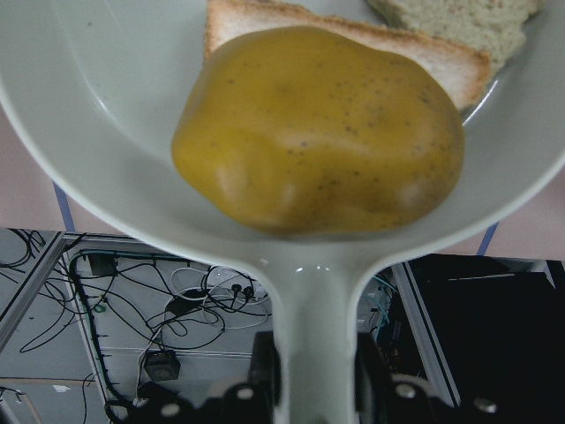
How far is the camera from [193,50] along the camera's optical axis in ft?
0.586

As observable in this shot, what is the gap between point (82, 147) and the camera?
152mm

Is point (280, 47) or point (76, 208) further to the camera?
point (76, 208)

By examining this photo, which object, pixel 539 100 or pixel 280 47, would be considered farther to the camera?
pixel 539 100

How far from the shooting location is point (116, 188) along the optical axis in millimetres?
151

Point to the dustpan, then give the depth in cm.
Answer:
(106, 116), 17.6 cm

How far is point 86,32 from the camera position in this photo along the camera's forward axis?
0.560ft

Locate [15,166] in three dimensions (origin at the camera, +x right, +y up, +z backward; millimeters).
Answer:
(-269, 46, -410)

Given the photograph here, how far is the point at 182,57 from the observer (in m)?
0.179

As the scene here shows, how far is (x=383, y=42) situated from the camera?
16.9cm

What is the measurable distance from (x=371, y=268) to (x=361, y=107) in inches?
2.11

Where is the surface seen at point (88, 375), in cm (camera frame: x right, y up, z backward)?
(-88.2, -73.9, -184.7)

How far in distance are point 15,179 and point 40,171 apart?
3.0 centimetres

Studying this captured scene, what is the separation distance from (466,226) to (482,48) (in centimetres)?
8.4

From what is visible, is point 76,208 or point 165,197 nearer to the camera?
point 165,197

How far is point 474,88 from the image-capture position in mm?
175

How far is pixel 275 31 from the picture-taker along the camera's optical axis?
0.456 feet

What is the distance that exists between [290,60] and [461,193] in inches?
3.25
